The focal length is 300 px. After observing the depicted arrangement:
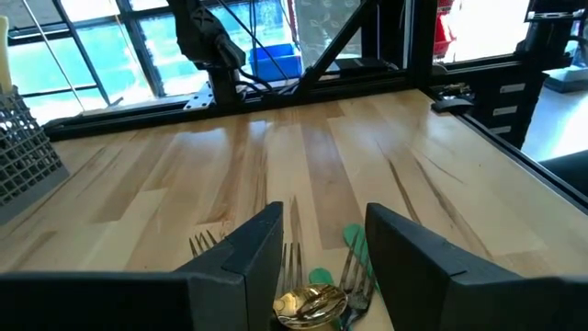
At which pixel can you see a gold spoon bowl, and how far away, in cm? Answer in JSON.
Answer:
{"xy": [310, 303], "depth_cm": 19.9}

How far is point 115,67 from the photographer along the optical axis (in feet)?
8.862

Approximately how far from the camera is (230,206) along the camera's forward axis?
1.076 ft

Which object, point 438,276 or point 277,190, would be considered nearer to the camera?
point 438,276

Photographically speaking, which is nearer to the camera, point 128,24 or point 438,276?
point 438,276

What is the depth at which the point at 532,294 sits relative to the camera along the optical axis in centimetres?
3.9

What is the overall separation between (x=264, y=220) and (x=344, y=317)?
0.146 meters

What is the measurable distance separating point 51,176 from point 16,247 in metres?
0.134

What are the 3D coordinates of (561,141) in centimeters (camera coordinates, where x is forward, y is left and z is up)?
(160.8, -145.2, 14.8)

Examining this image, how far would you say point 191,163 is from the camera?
16.72 inches

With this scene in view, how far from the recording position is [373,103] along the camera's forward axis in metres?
0.518

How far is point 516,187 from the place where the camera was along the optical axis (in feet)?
0.952

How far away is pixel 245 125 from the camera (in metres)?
0.513

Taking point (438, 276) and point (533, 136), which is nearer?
point (438, 276)

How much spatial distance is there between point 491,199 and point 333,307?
7.54 inches

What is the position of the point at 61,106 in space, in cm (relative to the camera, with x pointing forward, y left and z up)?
(272.5, 218.2, 57.4)

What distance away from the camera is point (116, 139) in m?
0.547

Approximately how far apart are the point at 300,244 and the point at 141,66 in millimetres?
3058
